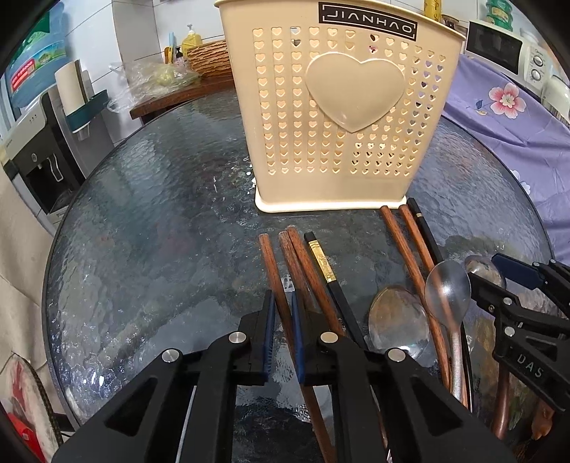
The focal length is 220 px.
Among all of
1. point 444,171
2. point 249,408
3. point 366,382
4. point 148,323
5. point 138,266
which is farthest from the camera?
point 444,171

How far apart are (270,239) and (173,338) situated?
0.324 ft

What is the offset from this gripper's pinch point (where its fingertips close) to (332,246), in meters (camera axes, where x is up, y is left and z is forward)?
(0.030, -0.034, 0.025)

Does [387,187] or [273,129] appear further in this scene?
[387,187]

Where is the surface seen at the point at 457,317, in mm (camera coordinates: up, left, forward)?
(-49, -108, 99)

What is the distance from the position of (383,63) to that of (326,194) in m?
0.105

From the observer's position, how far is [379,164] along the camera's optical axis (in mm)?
138

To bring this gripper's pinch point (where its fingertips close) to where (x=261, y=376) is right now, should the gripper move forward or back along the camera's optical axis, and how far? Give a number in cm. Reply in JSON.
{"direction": "back", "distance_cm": 6.9}

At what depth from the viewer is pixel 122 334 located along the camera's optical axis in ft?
0.380

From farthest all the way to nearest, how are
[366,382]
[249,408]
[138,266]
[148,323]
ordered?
1. [138,266]
2. [148,323]
3. [249,408]
4. [366,382]

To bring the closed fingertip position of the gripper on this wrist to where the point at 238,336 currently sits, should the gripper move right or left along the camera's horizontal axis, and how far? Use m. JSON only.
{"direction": "left", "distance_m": 0.017}

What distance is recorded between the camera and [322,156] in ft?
0.441

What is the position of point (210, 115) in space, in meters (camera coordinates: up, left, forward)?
(0.221, 0.133, 0.328)

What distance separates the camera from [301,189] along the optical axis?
0.160m

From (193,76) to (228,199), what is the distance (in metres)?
0.696

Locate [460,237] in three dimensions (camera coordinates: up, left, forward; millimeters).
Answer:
(2, -162, 154)

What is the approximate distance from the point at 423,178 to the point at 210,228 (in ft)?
0.736

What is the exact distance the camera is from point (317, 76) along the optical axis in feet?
0.288

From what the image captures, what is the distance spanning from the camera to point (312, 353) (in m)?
0.071

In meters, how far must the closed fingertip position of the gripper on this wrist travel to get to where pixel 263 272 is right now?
0.024

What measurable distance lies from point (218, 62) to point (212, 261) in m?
0.697

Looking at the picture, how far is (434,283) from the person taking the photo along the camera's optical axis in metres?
0.111

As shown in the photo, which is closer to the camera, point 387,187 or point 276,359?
point 276,359

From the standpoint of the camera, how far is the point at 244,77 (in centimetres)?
8.9

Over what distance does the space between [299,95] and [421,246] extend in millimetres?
132

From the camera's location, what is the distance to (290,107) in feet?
0.343

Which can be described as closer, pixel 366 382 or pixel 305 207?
pixel 366 382
